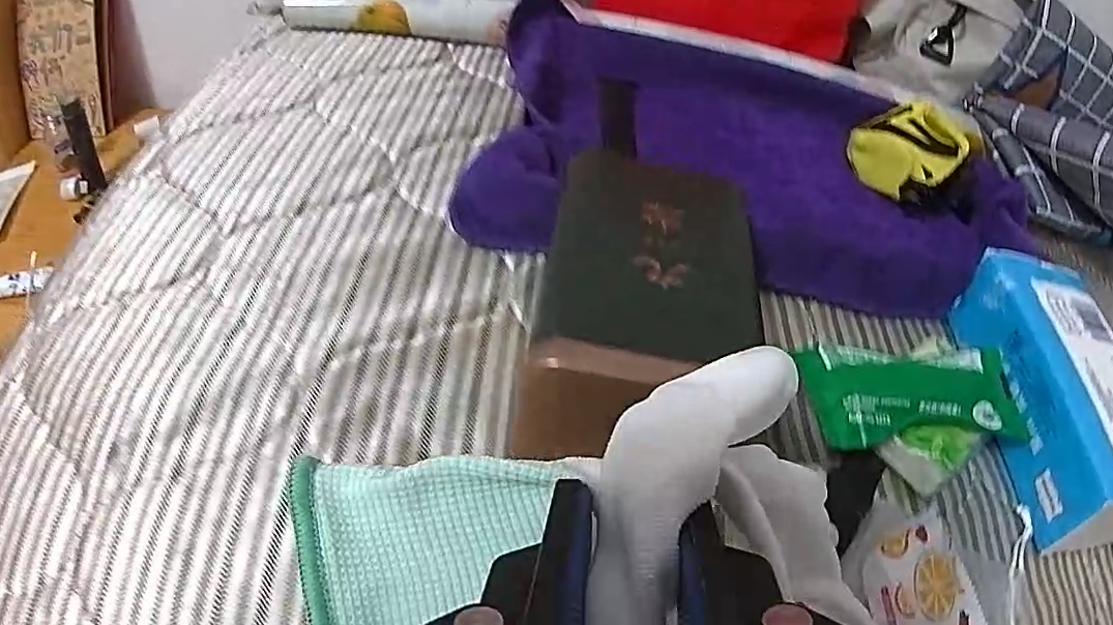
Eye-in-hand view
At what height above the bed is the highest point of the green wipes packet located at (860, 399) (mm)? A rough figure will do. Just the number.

34

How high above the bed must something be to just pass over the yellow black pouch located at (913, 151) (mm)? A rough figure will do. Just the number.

54

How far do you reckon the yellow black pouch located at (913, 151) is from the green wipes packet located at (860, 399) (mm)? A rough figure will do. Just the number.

256

